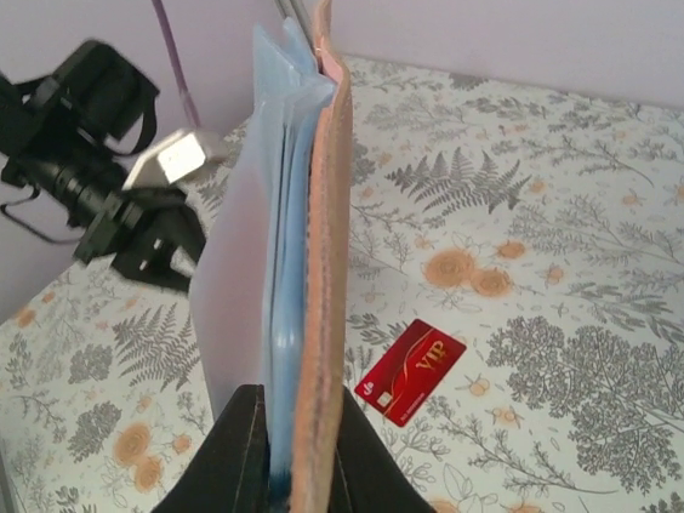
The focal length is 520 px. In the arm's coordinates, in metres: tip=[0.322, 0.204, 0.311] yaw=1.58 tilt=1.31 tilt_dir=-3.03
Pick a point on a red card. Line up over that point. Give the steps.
Red card: at (394, 388)
Where the gripper would land: below the image
Error right in the image ≈ -0.040 m
Error up in the image ≈ 0.179 m
Image right, in the arm's axes = (cos(yaw), sin(yaw)) = (cos(1.58), sin(1.58)) = (-0.009, 1.000)
Image up, in the arm's axes = (-sin(yaw), cos(yaw)) = (-1.000, -0.009)
Move = error right × image right + error up × image up = -0.040 × (-0.009, 1.000) + 0.179 × (-1.000, -0.009) = (-0.179, -0.042) m
Goal = tip + move = (0.322, 0.204) + (-0.179, -0.042) = (0.143, 0.162) m
Distance to move = √((-0.179)² + (-0.042)²) = 0.184 m
Lined up already (within 0.02 m)? 0.184 ≥ 0.02, so no
